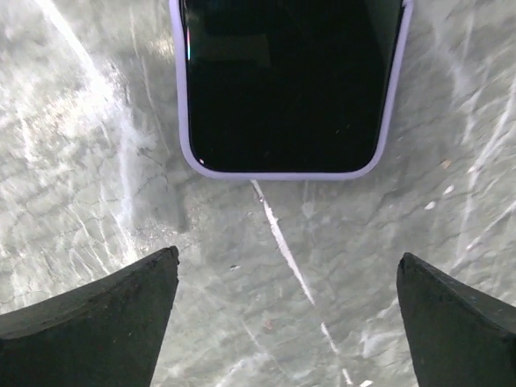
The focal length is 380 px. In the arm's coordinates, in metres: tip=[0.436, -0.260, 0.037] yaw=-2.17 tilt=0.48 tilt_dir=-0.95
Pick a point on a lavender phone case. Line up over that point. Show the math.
Lavender phone case: at (182, 115)
Going straight down, the gripper lands at: (280, 232)
Offset right in the picture ~ -0.034 m
Offset up in the picture ~ 0.053 m
Picture right, in the arm's axes = (cos(yaw), sin(yaw)) = (cos(-2.17), sin(-2.17)) = (-0.564, -0.826)
Picture up, in the arm's axes = (-sin(yaw), cos(yaw)) = (0.826, -0.564)
Move = offset right * picture right + offset up * picture up = -0.034 * (-0.564, -0.826) + 0.053 * (0.826, -0.564) = (0.063, -0.002) m
New position = tip + move = (0.436, -0.260) + (0.063, -0.002) = (0.499, -0.262) m
Distance to move = sqrt(0.063**2 + (-0.002)**2) = 0.063 m
Already lined up (within 0.02 m)? 0.063 >= 0.02, so no
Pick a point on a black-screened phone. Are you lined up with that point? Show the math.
Black-screened phone: at (286, 79)
Going straight down, the gripper lands at: (280, 232)
Offset right in the picture ~ 0.002 m
Offset up in the picture ~ 0.066 m
Picture right, in the arm's axes = (cos(yaw), sin(yaw)) = (cos(-2.17), sin(-2.17)) = (-0.564, -0.826)
Picture up, in the arm's axes = (-sin(yaw), cos(yaw)) = (0.826, -0.564)
Move = offset right * picture right + offset up * picture up = 0.002 * (-0.564, -0.826) + 0.066 * (0.826, -0.564) = (0.053, -0.039) m
New position = tip + move = (0.436, -0.260) + (0.053, -0.039) = (0.489, -0.299) m
Distance to move = sqrt(0.053**2 + (-0.039)**2) = 0.066 m
Lined up (within 0.02 m)? 0.066 >= 0.02, so no
